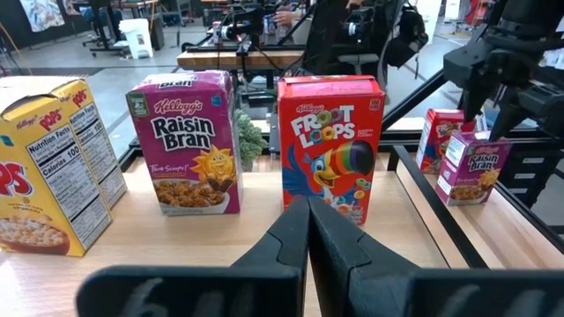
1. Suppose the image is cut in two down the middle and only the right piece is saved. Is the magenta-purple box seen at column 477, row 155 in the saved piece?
Yes.
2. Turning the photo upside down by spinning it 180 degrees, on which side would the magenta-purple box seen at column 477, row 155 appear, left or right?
Left.
